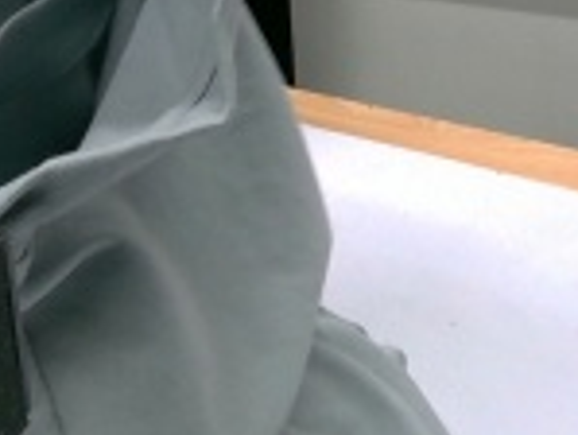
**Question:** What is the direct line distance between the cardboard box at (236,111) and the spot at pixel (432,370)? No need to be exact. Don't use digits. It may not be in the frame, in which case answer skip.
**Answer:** skip

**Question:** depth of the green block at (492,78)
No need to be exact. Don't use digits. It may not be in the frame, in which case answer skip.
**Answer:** skip

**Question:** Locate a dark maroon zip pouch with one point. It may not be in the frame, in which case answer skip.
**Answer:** skip

